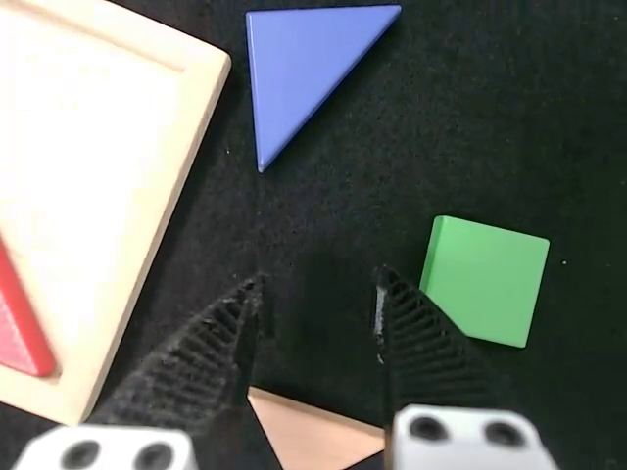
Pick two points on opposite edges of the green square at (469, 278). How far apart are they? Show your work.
Real size ≈ 3.6 cm
Endpoints: (423, 268), (537, 294)
Size in the image = √((537 - 423)² + (294 - 268)²) = 117 px
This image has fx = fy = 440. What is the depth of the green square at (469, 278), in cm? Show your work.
Distance from the camera = focal length × real size / size in the image = 440 × 3.6 / 117 = 13.5 cm
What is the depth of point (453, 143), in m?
0.147
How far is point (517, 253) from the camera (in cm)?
14.0
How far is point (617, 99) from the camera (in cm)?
14.9
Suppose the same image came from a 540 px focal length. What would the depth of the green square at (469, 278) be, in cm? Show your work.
Distance from the camera = focal length × real size / size in the image = 540 × 3.6 / 117 = 16.6 cm
